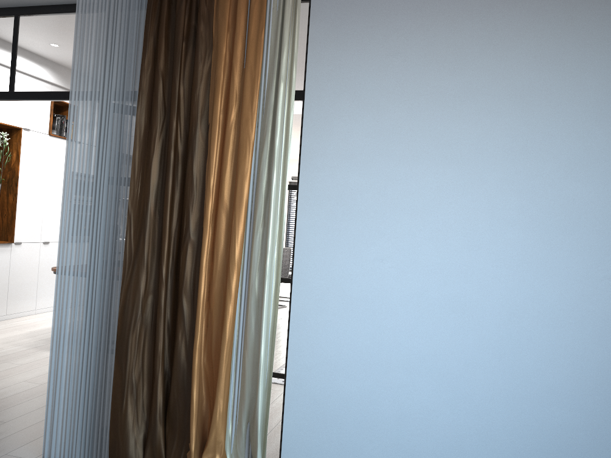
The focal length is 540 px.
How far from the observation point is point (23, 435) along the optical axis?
11.0 feet

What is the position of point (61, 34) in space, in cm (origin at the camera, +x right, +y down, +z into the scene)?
(-154, -123, 338)

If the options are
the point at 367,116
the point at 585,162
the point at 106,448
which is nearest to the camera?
the point at 585,162

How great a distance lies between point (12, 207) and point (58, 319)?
434 centimetres

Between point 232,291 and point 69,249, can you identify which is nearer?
point 232,291

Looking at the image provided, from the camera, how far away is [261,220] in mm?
2690

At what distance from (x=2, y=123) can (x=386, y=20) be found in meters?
5.47

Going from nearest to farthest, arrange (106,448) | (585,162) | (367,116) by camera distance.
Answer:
(585,162) → (367,116) → (106,448)

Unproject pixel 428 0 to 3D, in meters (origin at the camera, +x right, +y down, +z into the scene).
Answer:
(0.59, -1.10, 2.57)

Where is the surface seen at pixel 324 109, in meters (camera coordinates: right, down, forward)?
(0.09, -0.60, 2.70)

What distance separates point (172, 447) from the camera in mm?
2726

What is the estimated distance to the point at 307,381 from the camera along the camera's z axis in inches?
107

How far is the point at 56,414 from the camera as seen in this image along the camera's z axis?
3.03m

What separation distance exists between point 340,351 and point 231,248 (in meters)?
0.74

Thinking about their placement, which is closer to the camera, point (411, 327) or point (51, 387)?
point (411, 327)

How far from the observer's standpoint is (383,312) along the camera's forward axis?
261cm

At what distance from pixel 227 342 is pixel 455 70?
1704mm

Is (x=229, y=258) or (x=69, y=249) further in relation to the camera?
(x=69, y=249)

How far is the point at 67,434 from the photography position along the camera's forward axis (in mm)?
2998

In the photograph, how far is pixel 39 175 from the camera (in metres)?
7.03

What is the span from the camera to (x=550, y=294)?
7.93 feet

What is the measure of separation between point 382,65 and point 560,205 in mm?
1054

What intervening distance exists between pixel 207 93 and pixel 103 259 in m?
1.08
